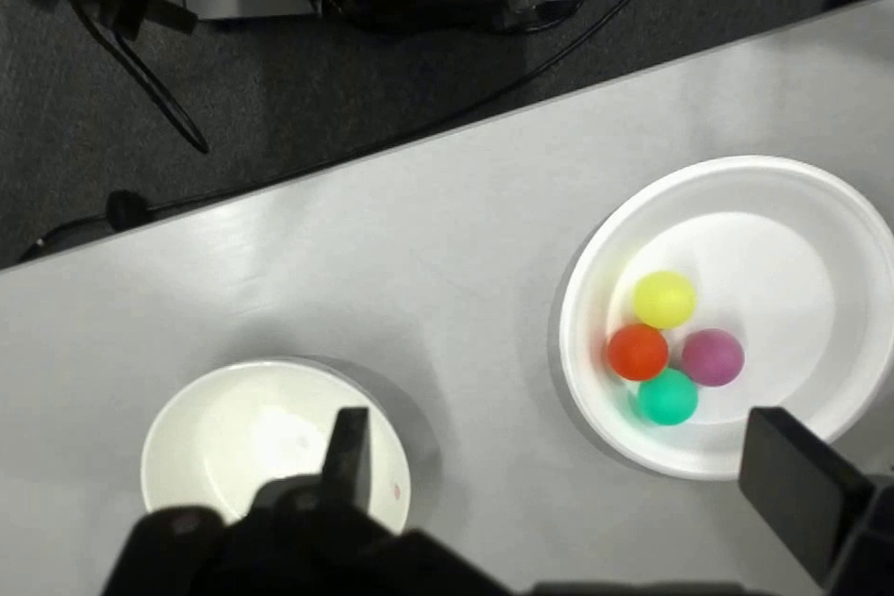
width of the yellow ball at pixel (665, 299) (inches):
1.6
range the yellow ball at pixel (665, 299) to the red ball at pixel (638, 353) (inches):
1.5
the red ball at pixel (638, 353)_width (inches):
1.5
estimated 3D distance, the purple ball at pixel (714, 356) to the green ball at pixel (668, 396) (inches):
1.5
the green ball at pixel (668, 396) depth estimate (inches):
17.8
